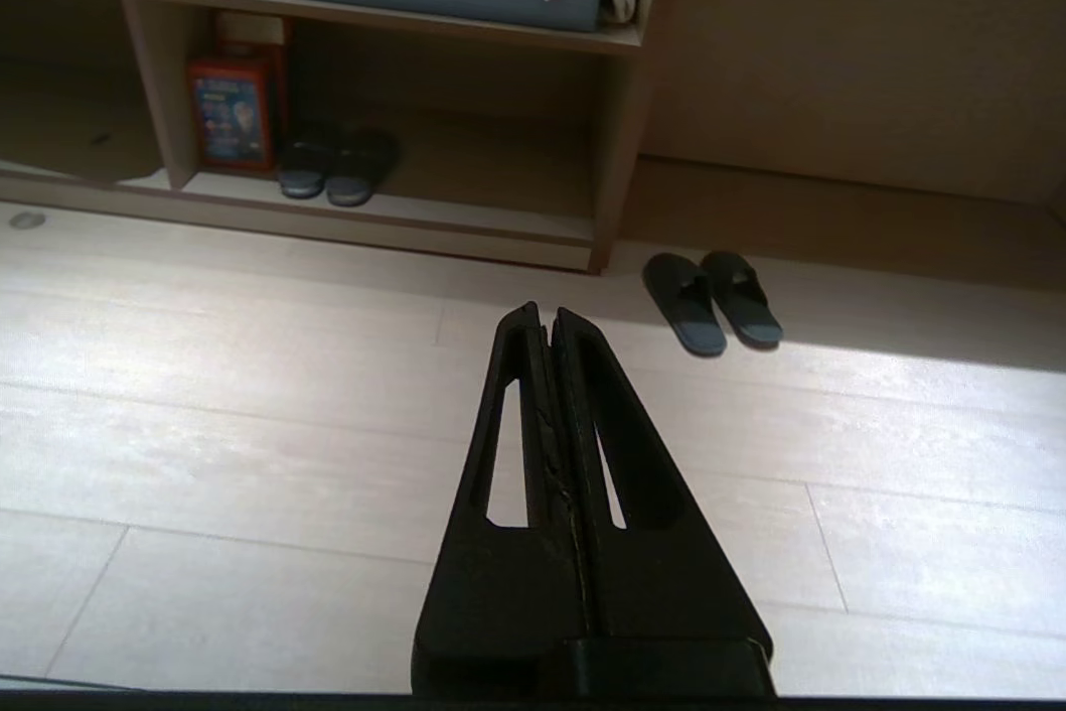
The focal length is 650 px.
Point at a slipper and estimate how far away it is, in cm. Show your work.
Location: (675, 279)
Edge pixels: (666, 318), (709, 291)
Size in the image = √((709 - 666)² + (318 - 291)²) = 51 px
Actual size ≈ 9.8 cm
Depth = focal length · actual size / size in the image = 650 · 9.8 / 51 = 124.9 cm
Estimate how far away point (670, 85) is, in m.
1.495
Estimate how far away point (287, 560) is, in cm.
77.7
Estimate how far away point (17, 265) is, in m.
1.115
